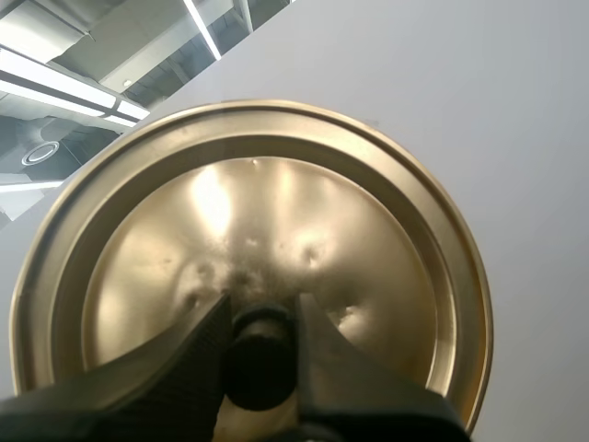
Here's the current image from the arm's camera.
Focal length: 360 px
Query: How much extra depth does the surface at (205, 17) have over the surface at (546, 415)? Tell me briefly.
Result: Looks like 155.7 cm.
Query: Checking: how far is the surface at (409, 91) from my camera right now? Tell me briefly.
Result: About 34.2 cm from the camera.
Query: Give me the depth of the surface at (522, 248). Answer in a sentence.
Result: The depth is 35.6 cm.
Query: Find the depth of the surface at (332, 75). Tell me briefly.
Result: Maybe 33.9 cm.
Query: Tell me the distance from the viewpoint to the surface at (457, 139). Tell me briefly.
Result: Approximately 34.0 cm.
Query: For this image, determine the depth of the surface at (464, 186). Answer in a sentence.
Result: It's roughly 34.3 cm from the lens.
